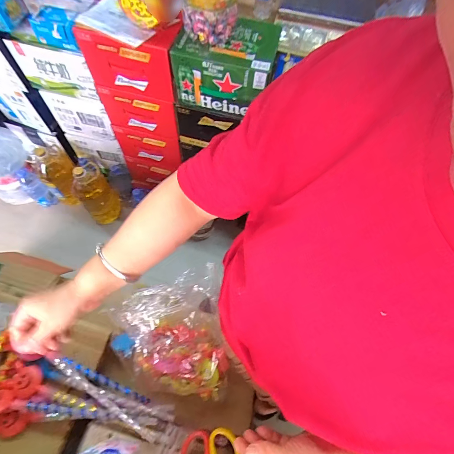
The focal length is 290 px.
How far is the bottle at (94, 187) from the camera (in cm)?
136.0
